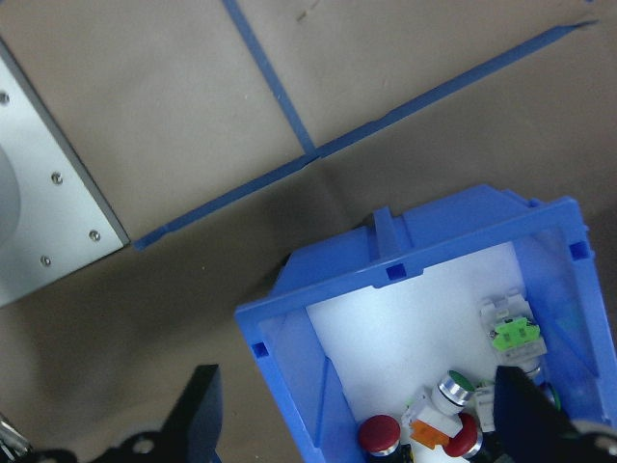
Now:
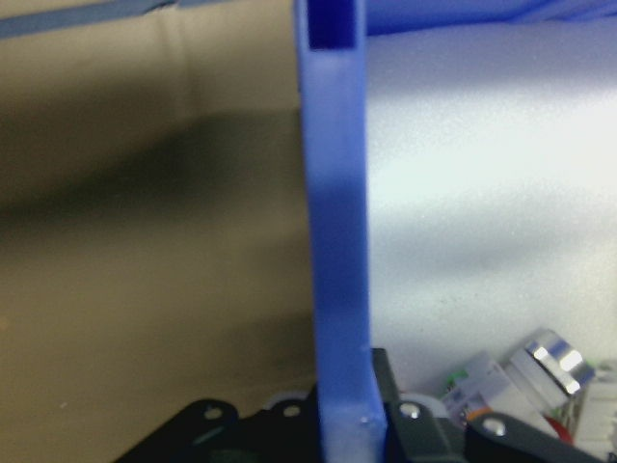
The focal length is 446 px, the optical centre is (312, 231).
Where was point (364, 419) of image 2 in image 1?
out of view
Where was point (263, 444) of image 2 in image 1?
on the gripper
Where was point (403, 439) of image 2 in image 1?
on the gripper
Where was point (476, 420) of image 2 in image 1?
on the gripper
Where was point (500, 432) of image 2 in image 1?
on the gripper
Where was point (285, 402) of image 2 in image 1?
on the gripper
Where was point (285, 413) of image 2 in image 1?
on the gripper
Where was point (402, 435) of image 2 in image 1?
on the gripper
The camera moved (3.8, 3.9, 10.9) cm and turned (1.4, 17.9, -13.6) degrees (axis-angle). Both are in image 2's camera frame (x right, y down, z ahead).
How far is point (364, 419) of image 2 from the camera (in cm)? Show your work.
Match in image 1: out of view, so can't triangulate
Depth ~ 10.4 cm
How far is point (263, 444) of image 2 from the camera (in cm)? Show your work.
Match in image 1: it moves with the camera, so can't triangulate
Depth ~ 10.1 cm
